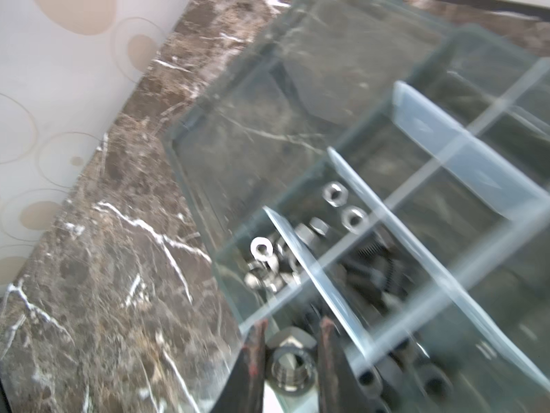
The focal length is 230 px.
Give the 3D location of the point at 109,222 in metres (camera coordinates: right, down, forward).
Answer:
(-0.241, 0.022, 0.359)

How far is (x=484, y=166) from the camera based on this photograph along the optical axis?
0.514ft

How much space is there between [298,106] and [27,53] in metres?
0.395

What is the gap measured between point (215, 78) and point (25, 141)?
32.0 cm

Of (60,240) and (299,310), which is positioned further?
(60,240)

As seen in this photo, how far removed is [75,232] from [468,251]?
0.511 meters

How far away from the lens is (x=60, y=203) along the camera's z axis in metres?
0.470

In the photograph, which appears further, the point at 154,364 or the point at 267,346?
the point at 154,364

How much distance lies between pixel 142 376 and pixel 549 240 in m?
0.417

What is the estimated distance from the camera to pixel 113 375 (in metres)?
0.298

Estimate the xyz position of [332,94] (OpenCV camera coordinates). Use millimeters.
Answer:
(68, -120, 262)

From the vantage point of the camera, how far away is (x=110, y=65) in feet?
1.391

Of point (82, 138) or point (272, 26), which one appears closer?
point (272, 26)

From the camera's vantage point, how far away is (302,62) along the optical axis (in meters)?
0.288

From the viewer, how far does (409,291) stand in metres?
0.184

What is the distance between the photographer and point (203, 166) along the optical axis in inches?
12.37

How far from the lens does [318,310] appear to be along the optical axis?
215 mm
